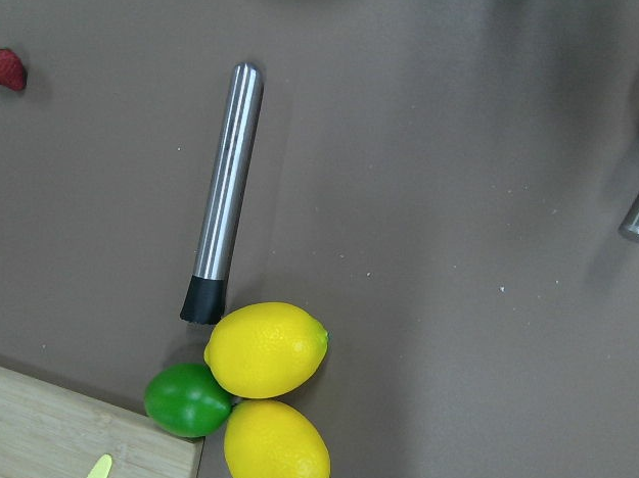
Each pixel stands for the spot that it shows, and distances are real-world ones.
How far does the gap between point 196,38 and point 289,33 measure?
3.18 inches

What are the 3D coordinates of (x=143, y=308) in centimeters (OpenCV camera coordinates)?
(-15.1, 6.0, 40.5)

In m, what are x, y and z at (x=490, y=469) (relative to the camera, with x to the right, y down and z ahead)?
(0.124, 0.168, 0.344)

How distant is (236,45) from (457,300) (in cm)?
26.9

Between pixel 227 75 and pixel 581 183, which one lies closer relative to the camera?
pixel 581 183

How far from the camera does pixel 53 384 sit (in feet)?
1.390

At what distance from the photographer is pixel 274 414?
13.36 inches

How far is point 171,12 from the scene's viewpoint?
1.314 ft

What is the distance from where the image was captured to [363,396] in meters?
0.364

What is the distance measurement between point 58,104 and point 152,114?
96 millimetres

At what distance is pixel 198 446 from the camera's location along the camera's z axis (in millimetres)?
388

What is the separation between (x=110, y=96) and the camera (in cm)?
41.2

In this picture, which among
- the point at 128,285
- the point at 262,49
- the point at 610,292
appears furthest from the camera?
the point at 128,285

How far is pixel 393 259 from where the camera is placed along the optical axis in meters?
0.360

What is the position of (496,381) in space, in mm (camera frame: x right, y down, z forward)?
(128, 104, 344)

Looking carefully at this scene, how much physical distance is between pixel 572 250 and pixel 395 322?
0.443 ft

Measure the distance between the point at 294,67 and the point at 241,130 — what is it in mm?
67

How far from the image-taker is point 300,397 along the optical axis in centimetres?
37.5

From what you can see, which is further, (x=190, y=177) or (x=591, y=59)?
(x=190, y=177)

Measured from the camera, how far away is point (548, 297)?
0.337 metres

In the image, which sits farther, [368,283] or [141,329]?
[141,329]

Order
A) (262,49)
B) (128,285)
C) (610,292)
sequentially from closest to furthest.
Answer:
(610,292), (262,49), (128,285)

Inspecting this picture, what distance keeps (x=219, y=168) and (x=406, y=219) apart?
150mm
